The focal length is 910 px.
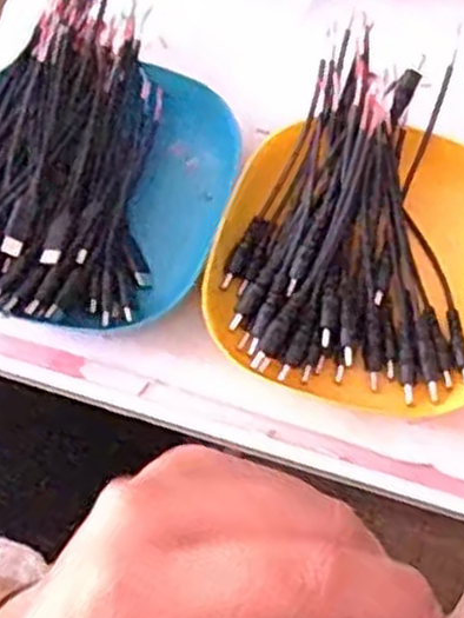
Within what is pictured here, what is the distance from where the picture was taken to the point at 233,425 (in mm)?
415

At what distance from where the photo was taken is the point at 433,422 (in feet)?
1.329

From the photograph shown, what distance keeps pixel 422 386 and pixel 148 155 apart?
175 millimetres

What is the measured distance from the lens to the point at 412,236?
419mm

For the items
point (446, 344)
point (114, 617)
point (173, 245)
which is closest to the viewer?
point (114, 617)

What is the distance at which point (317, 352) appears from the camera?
0.402 m

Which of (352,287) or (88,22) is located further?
(88,22)

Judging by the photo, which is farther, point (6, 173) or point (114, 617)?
point (6, 173)

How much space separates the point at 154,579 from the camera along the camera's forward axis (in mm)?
196

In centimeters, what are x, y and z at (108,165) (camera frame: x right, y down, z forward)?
(-5.8, -6.8, 44.4)

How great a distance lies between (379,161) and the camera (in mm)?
418

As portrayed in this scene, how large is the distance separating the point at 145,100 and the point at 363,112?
111mm

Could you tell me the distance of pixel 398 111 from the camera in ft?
1.398

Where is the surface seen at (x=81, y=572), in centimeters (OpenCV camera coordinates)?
(-3.4, 6.0, 20.9)

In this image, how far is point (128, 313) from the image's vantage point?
1.395 feet

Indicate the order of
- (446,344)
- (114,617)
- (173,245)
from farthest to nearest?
(173,245) > (446,344) > (114,617)

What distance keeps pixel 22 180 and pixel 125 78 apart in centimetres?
7.4

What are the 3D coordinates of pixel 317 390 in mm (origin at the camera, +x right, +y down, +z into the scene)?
(38, 36, 404)

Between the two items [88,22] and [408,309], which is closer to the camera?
[408,309]

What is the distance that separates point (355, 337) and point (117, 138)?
15.2cm

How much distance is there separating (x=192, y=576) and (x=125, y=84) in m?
0.311

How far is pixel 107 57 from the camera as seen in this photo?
1.493 ft

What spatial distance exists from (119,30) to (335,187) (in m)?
0.136
